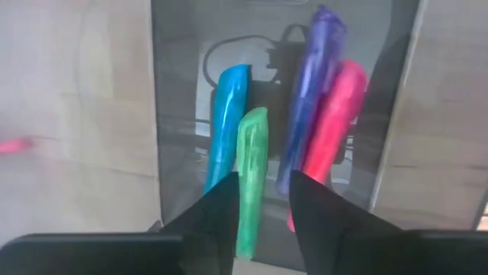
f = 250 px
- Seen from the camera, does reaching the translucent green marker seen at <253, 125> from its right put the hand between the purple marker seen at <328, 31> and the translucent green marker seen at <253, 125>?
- Yes.
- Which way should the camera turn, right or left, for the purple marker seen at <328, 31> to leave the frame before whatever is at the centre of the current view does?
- Left.
